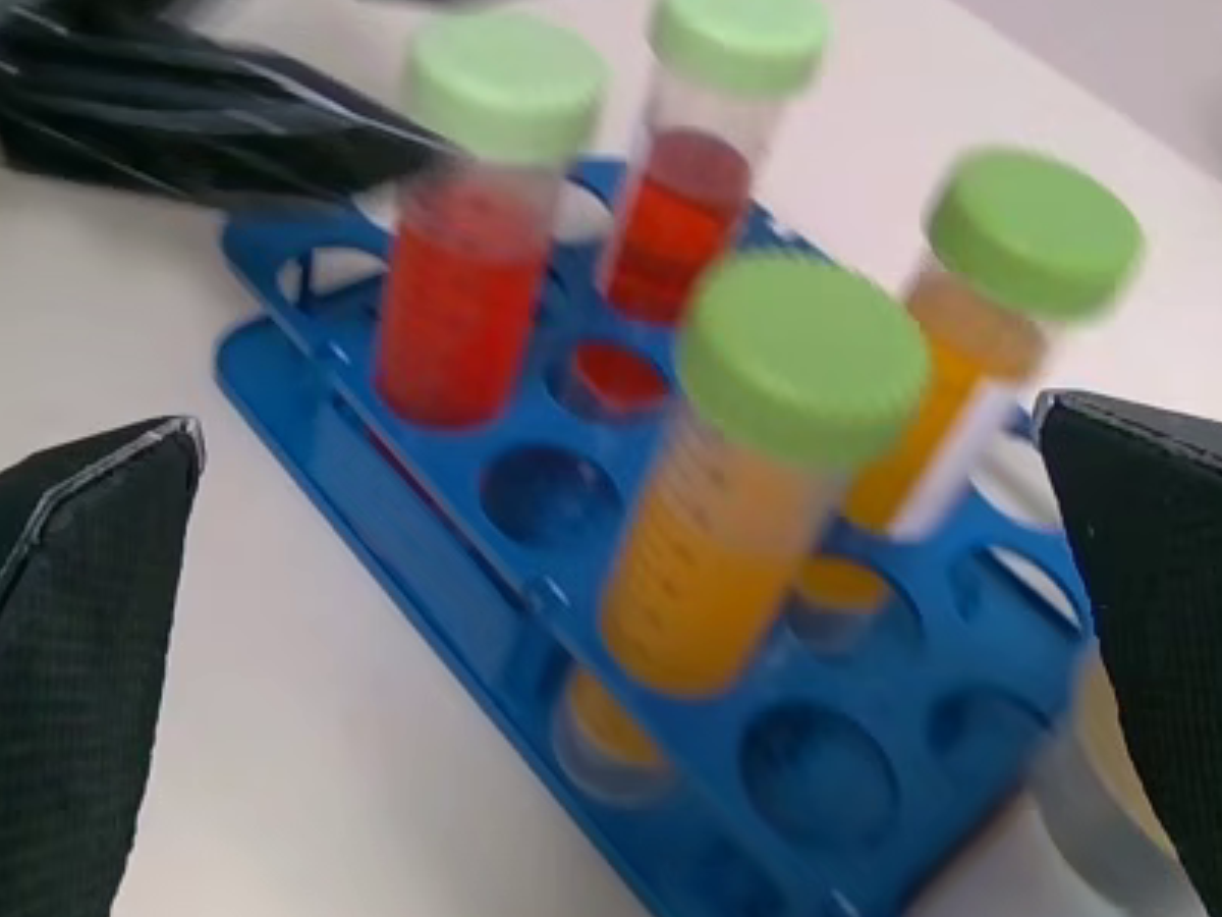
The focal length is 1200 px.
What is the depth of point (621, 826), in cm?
22.5
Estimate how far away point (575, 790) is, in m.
0.230
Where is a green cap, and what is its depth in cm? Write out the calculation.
Location: (804, 362)
Endpoints: (689, 312), (914, 406)
Size in the image = sqrt((914 - 689)**2 + (406 - 312)**2) = 244 px
True size ~ 3.1 cm
Depth = focal length * true size / size in the image = 1200 * 3.1 / 244 = 15.2 cm
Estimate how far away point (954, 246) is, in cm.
20.3
